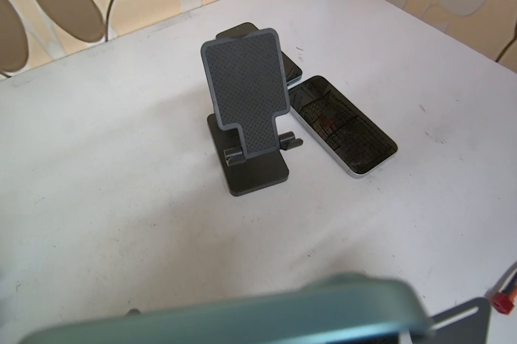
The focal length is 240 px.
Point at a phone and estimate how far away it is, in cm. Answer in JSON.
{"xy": [341, 127], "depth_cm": 30.0}
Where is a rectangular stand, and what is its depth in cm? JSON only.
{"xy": [262, 171], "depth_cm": 27.3}
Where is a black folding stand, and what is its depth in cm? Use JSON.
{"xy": [243, 63], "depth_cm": 20.7}
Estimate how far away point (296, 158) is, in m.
0.29
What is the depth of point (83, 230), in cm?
25.1
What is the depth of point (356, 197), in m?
0.26
